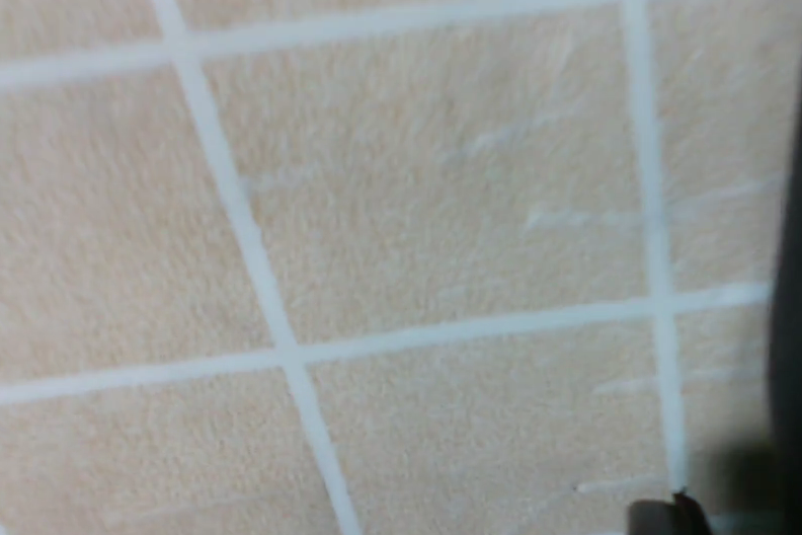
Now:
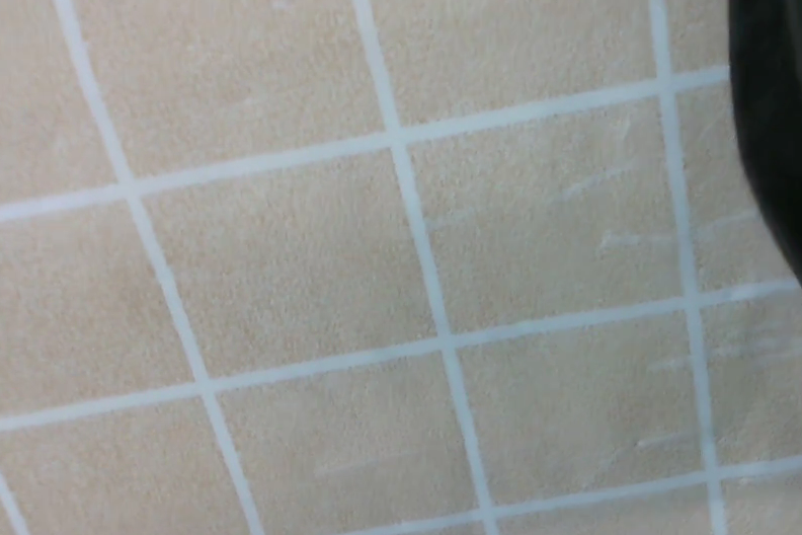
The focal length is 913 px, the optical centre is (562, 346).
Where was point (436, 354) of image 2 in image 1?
[275, 370]
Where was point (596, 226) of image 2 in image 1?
[521, 196]
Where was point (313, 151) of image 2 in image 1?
[39, 57]
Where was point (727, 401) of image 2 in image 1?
[700, 439]
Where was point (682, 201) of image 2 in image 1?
[655, 162]
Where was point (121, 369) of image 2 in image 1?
out of view
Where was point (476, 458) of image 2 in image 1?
[342, 504]
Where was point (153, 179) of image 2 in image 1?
out of view
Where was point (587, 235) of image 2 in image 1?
[506, 209]
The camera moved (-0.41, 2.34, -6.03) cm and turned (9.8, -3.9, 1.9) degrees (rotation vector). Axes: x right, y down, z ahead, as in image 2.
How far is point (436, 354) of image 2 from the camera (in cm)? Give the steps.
Match in image 1: (275, 370)
Lens distortion: small
Without the rotation = (275, 370) rotated by (-9.8, 3.9, -1.9) degrees = (341, 535)
Parallax in y = 535 − 354 = 181 px
Pixels from centre = 535 − 346 = 189 px
Depth = (focal length × move down − pixels from centre × move ahead) ÷ parallax = (913 × 2.34 − 189 × (-6.03)) ÷ 181 = (2136.42 − (-1139.67)) ÷ 181 = 3276.09 ÷ 181 = 18.1 cm
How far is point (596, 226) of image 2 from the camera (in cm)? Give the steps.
Match in image 1: (521, 196)
Lens distortion: small
Without the rotation = (521, 196) rotated by (-9.8, 3.9, -1.9) degrees = (581, 354)
Parallax in y = 354 − 226 = 128 px
Pixels from centre = 354 − 346 = 8 px
Depth = (focal length × move down − pixels from centre × move ahead) ÷ parallax = (913 × 2.34 − 8 × (-6.03)) ÷ 128 = (2136.42 − (-48.24)) ÷ 128 = 2184.66 ÷ 128 = 17.1 cm
